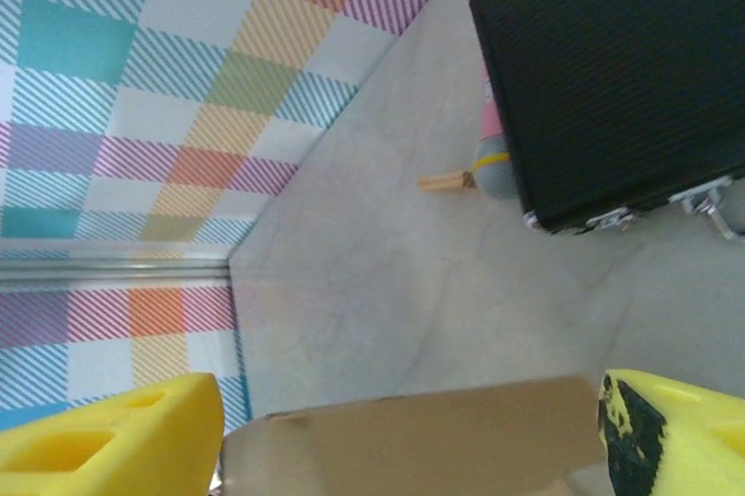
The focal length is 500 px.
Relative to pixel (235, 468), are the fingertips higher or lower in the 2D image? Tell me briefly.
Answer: In the 2D image, the fingertips appear higher than pixel (235, 468).
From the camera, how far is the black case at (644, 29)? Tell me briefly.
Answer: Roughly 280 mm from the viewpoint.
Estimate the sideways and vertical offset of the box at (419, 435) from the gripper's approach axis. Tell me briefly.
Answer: Go 5 mm to the right and 85 mm down.
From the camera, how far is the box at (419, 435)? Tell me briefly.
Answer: Roughly 185 mm from the viewpoint.
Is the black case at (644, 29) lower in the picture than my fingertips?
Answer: No.
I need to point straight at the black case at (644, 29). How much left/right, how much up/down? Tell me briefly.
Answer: Shift it 135 mm to the right and 40 mm up.
